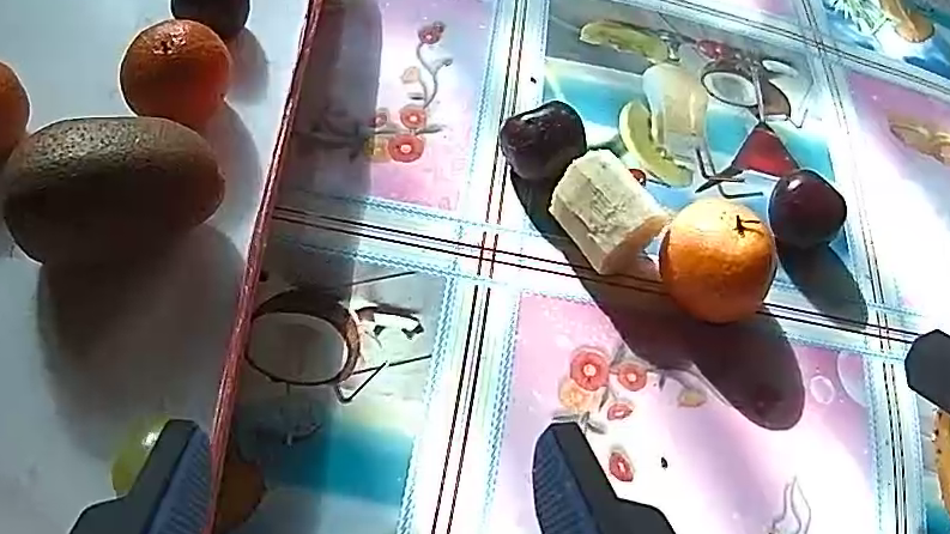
If the red-rimmed tray at (5, 378) were slid to the pale fruit chunk at (610, 217), which way would it move in the image, down or up?
A. up
B. down
A. up
Which way, left or right, should the red-rimmed tray at (5, 378) be dragged across the image to reach the pale fruit chunk at (610, 217)?
A. right
B. left
A. right
Is the pale fruit chunk at (610, 217) wider than 79 mm in width?
A. No
B. Yes
A. No
